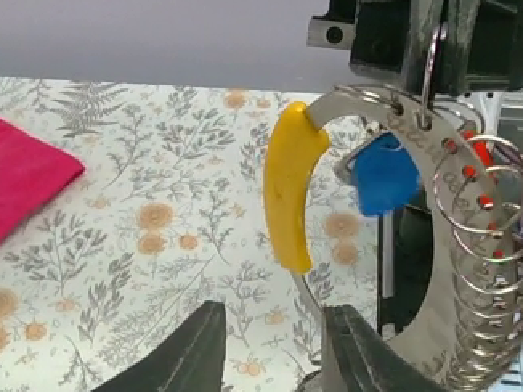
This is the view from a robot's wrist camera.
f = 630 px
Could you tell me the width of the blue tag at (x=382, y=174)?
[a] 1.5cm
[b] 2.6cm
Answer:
a
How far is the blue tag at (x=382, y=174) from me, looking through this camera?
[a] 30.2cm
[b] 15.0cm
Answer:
b
